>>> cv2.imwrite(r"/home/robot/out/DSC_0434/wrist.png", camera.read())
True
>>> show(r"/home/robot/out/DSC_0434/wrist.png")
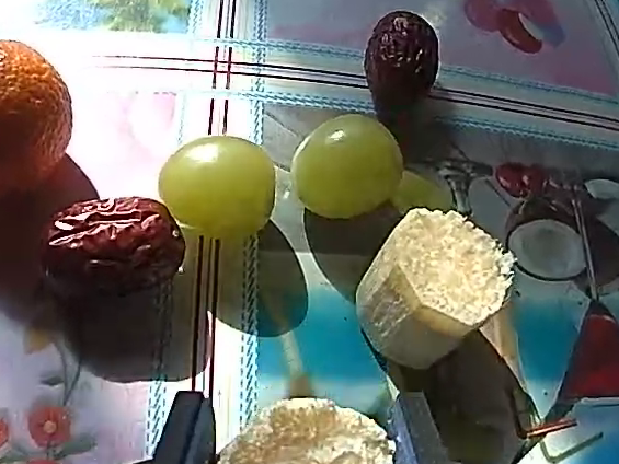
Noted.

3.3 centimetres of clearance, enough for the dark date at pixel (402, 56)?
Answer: Yes
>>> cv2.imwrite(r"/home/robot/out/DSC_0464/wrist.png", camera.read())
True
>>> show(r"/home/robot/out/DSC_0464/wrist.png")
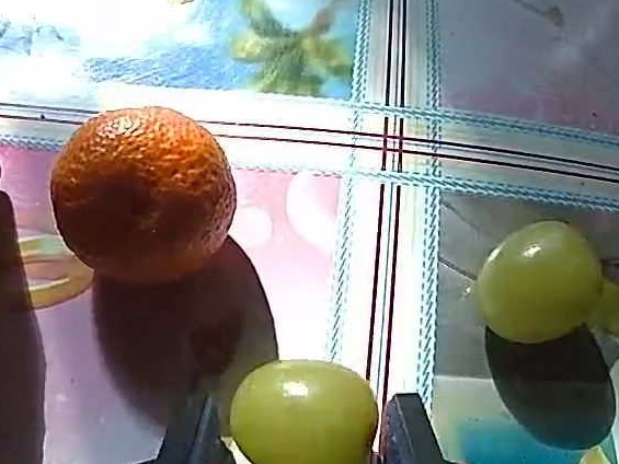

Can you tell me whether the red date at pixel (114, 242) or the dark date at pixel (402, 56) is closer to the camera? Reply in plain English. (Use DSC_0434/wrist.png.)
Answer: The red date is nearer.
